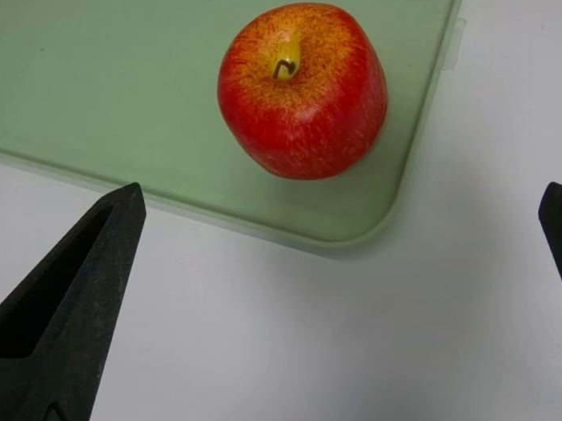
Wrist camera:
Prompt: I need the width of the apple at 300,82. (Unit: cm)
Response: About 7.1 centimeters.

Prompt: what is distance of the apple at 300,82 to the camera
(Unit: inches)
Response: About 8.5 inches.

